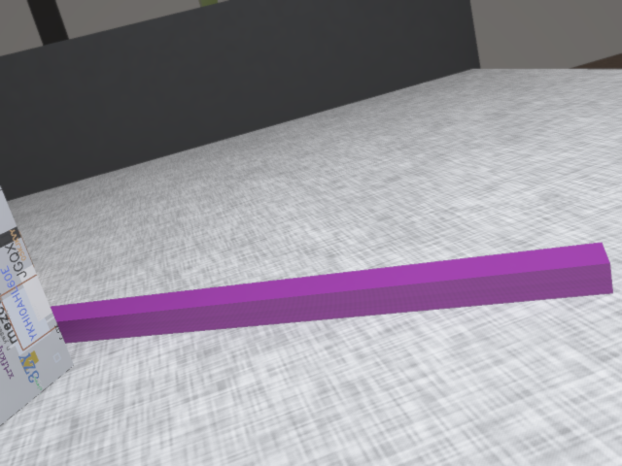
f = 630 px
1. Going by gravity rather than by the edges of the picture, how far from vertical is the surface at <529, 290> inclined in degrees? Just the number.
0
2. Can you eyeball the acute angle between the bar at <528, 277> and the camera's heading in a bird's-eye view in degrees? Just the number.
70
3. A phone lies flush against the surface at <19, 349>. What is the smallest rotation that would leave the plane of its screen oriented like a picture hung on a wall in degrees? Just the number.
0
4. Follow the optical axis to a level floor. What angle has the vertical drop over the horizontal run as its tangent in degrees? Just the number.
18
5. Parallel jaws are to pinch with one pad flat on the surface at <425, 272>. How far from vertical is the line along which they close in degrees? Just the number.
0
